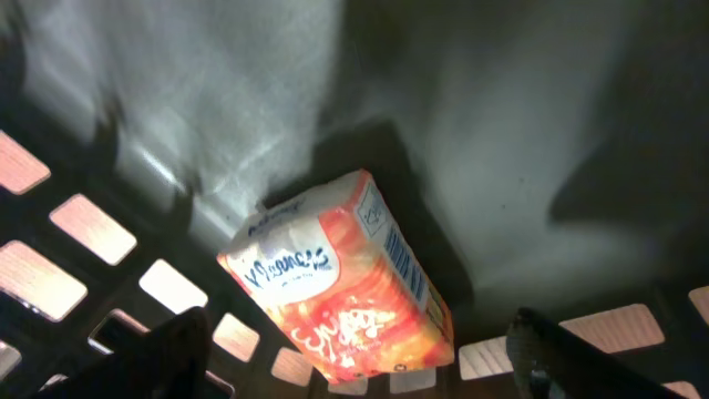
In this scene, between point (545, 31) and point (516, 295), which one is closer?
point (545, 31)

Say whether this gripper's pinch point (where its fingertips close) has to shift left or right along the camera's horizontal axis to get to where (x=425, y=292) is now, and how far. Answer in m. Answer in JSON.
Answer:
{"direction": "right", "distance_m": 0.025}

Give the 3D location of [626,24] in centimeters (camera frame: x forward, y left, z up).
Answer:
(8.3, -6.3, 4.1)

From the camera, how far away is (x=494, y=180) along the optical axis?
0.364 feet

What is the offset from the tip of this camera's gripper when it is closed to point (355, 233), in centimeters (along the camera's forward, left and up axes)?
(0.6, -0.1, 2.4)

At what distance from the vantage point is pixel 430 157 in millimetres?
112

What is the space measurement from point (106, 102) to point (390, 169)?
100 mm

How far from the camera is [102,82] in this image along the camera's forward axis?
0.391 ft

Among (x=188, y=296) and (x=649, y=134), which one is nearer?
(x=649, y=134)

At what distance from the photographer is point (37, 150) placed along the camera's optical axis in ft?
0.39

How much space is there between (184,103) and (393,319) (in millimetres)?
98

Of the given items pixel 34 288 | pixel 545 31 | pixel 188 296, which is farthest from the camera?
pixel 188 296

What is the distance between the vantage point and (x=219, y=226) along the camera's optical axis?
0.15 meters

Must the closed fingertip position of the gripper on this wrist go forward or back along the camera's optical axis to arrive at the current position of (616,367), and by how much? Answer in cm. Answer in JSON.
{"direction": "back", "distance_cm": 3.3}

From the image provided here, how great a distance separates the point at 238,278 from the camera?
118mm

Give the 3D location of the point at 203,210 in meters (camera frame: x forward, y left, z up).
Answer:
(0.144, 0.061, -0.004)

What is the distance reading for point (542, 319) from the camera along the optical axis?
8.3 cm

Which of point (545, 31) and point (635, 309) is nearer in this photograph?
point (545, 31)

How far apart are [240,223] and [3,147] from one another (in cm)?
7.7

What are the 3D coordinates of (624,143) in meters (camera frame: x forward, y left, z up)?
(0.097, -0.073, 0.015)

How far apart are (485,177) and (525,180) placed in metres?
0.01

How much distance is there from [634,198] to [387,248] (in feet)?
0.24

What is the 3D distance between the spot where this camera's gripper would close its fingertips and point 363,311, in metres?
0.02

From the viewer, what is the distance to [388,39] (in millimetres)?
96

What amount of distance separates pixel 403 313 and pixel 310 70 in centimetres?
7.9

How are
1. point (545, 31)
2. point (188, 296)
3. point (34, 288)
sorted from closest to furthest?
1. point (545, 31)
2. point (34, 288)
3. point (188, 296)

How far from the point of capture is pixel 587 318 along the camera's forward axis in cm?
11.5
